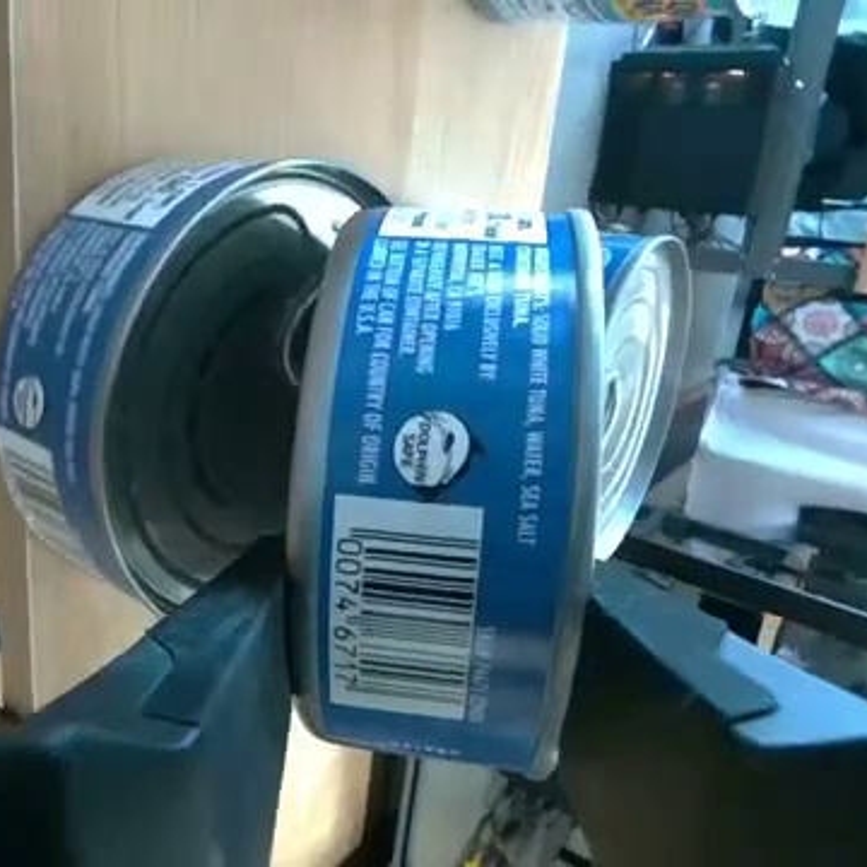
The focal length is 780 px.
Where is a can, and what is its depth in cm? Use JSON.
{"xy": [160, 302], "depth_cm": 11.3}
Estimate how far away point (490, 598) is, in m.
0.08
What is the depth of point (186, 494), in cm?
12.5
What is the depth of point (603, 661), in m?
0.08
